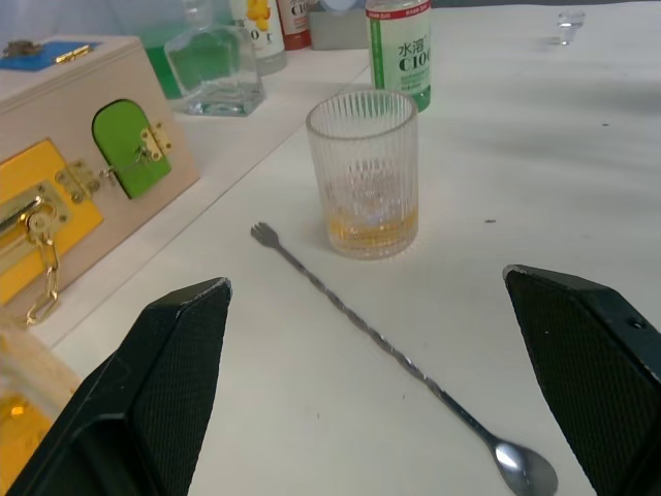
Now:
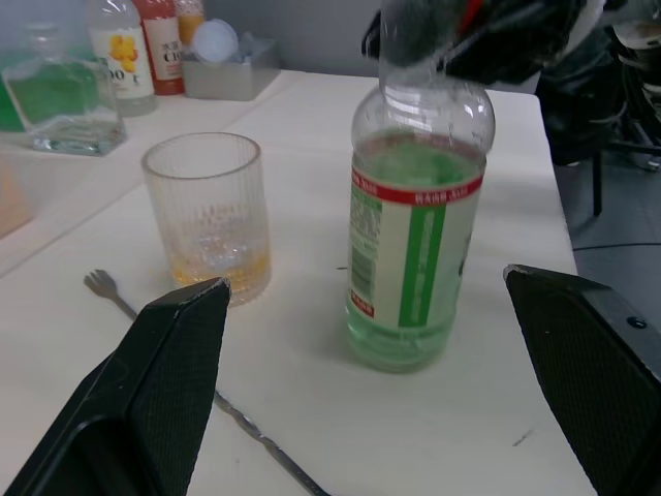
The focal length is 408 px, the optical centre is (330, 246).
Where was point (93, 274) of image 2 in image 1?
[257, 226]
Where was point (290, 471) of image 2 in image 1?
[453, 410]
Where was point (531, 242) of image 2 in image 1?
out of view
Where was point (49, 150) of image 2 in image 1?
[200, 113]
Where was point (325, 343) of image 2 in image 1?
[477, 295]
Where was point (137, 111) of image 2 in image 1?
[271, 68]
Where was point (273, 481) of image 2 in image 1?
[437, 417]
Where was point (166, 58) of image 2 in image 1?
[294, 11]
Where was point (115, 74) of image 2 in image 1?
[251, 35]
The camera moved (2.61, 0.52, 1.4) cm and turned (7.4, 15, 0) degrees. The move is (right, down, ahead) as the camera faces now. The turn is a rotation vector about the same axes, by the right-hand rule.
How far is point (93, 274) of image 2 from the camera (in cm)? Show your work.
Same point in image 1: (257, 226)
Lens distortion: small
Corrected for the turn = (257, 226) rotated by (-7.4, -15, 0) degrees = (138, 280)
Shift in x = 138 − 93 = 45 px
Pixels from centre = 138 − 330 = -192 px
Depth = (focal length × move right − pixels from centre × move ahead) / shift = (408 × 2.61 − (-192) × 1.4) / 45 = (1064.88 − (-268.8)) / 45 = 1333.68 / 45 = 29.6 cm
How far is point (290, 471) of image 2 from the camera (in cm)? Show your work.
Same point in image 1: (453, 410)
Lens distortion: small
Corrected for the turn = (453, 410) rotated by (-7.4, -15, 0) degrees = (347, 466)
Shift in x = 347 − 290 = 57 px
Pixels from centre = 347 − 330 = 17 px
Depth = (focal length × move right − pixels from centre × move ahead) / shift = (408 × 2.61 − 17 × 1.4) / 57 = (1064.88 − 23.8) / 57 = 1041.08 / 57 = 18.3 cm
